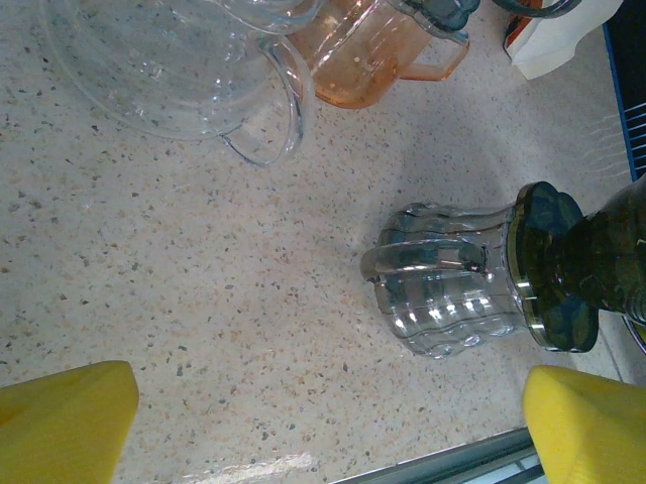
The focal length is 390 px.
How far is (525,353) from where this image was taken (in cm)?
36.0

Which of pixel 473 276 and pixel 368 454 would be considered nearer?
pixel 473 276

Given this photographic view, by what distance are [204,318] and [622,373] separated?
519mm

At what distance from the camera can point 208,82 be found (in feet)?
0.735

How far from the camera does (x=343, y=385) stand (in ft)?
0.782

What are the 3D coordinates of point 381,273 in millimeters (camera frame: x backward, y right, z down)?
(-216, 32, 18)

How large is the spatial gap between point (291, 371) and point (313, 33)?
0.633 feet

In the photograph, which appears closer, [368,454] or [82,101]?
[82,101]

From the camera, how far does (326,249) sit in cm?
25.1

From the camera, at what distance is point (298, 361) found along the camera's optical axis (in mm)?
224

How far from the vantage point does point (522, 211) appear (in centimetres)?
19.1

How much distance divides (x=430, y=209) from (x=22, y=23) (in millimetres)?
235

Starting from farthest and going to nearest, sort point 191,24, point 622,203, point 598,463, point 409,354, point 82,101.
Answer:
point 409,354 > point 191,24 > point 82,101 > point 622,203 > point 598,463

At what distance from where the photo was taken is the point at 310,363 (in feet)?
0.749

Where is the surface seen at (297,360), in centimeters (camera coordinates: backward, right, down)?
(-22.3, -1.5, 6.8)

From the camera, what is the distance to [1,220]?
0.158 m

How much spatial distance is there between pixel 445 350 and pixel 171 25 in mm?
250
